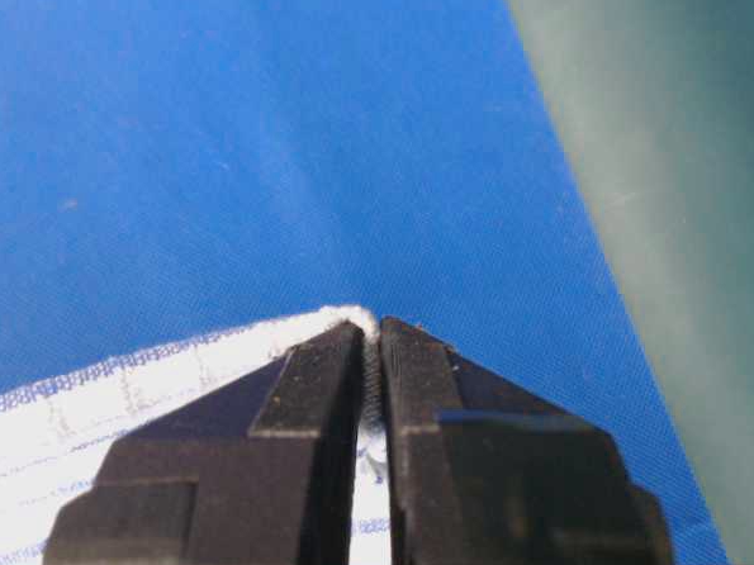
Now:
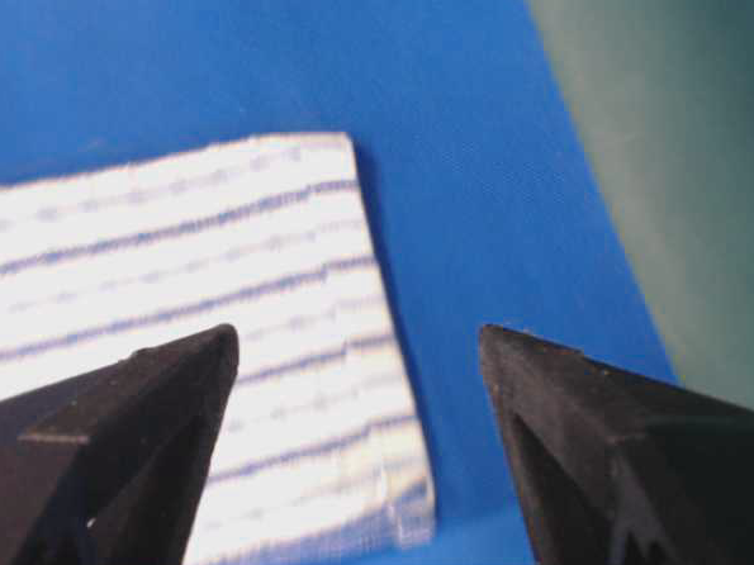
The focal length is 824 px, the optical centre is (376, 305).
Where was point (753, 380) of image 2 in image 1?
[733, 454]
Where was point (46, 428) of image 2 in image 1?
on the gripper
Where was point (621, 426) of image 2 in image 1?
on the gripper
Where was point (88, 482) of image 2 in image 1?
on the gripper
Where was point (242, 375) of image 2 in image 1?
hidden
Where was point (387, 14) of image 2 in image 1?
[347, 64]
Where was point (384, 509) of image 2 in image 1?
out of view
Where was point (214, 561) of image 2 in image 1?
out of view
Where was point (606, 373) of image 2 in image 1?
on the gripper
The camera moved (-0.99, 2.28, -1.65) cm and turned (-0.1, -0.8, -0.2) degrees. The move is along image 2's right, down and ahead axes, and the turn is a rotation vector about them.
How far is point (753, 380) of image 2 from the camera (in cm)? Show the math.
Match in image 1: (733, 454)
Lens distortion: small
With the camera's turn undone = (733, 454) rotated by (0.1, 0.8, 0.2) degrees = (746, 455)
Disparity in y = 455 - 380 = 75 px
Pixels from centre = 455 - 305 = 150 px
Depth = (focal length * move down - pixels from centre * move ahead) / disparity = (824 * 2.28 - 150 * (-1.65)) / 75 = (1878.72 - (-247.5)) / 75 = 2126.22 / 75 = 28.3 cm
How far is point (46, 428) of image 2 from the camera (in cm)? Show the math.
Match in image 1: it moves with the camera, so can't triangulate
Depth ~ 8.9 cm
